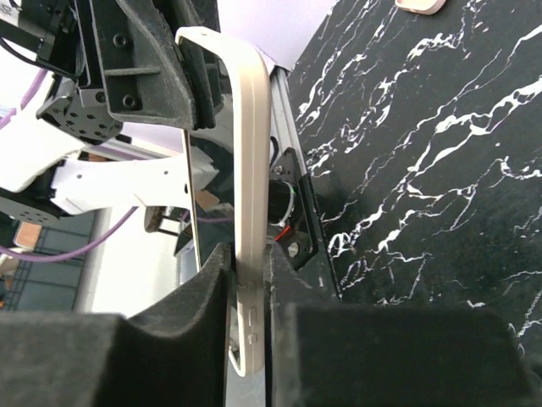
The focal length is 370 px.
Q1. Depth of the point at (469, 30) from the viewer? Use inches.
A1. 13.1 in.

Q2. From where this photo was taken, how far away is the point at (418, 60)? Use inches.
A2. 15.0 in.

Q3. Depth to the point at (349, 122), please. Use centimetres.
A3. 46.3 cm.

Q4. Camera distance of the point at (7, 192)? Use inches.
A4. 17.6 in.

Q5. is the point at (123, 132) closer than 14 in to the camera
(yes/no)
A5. No.

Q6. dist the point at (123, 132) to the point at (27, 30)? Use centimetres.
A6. 55.0 cm.

